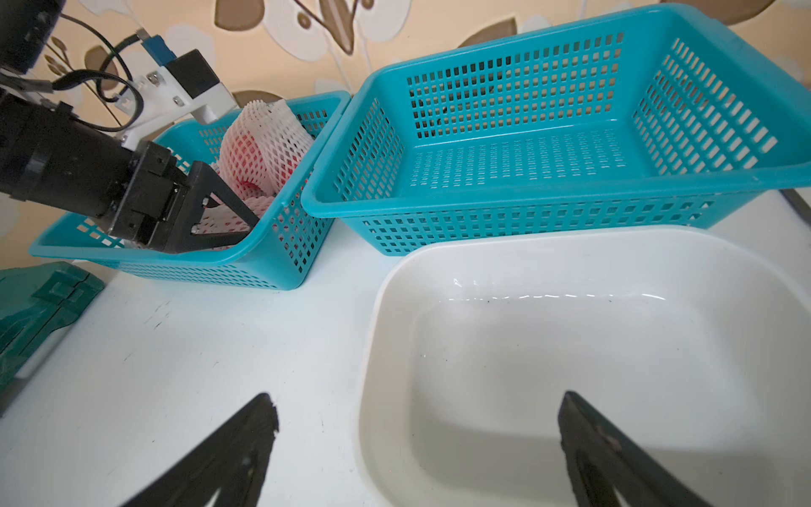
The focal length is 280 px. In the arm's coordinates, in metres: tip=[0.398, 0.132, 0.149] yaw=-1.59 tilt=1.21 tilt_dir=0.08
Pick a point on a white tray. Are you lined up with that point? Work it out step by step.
White tray: pixel (654, 319)
Where the gripper would land if lowered vertically: (464, 468)
Gap right in the picture ≈ 0.153 m
Gap up in the picture ≈ 0.082 m
Picture right, in the arm's axes = (cos(yaw), sin(yaw)) = (cos(-1.59), sin(-1.59)) = (-0.019, -1.000)
Picture up, in the arm's axes = (-sin(yaw), cos(yaw)) = (1.000, -0.019)
Move = gap right × picture right + gap up × picture up = 0.153 × (-0.019, -1.000) + 0.082 × (1.000, -0.019) = (0.079, -0.155) m
Goal = tip + move = (0.398, 0.132) + (0.079, -0.155) = (0.477, -0.023) m
Distance to move = √(0.079² + (-0.155)²) = 0.174 m
Lined up (within 0.02 m)? 0.174 ≥ 0.02, so no
